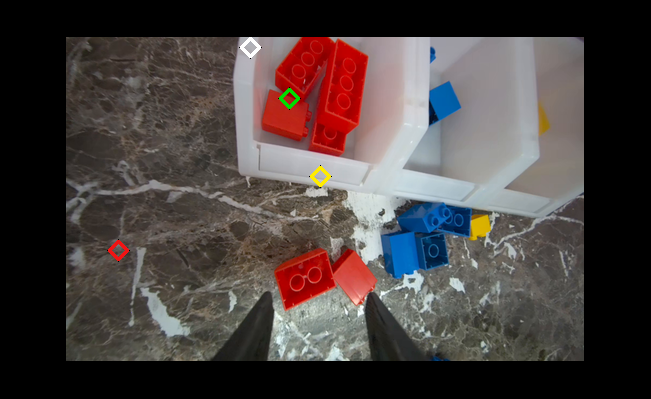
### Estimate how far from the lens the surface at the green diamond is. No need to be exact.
Roughly 0.17 meters

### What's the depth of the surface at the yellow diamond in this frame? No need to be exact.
Roughly 0.15 meters

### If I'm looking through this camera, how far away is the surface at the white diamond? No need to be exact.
Roughly 0.10 meters

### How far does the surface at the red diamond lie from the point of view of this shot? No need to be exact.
Roughly 0.14 meters

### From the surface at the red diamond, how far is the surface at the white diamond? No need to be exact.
Roughly 0.17 meters

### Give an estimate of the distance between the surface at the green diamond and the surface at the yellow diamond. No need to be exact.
Roughly 0.08 meters

